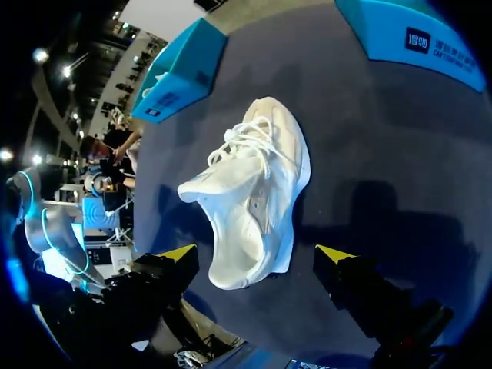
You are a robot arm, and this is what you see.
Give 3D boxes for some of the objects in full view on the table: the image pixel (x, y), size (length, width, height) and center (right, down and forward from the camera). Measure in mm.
white sneaker: [250, 187], [253, 105, 159], [5, -2, 199] mm

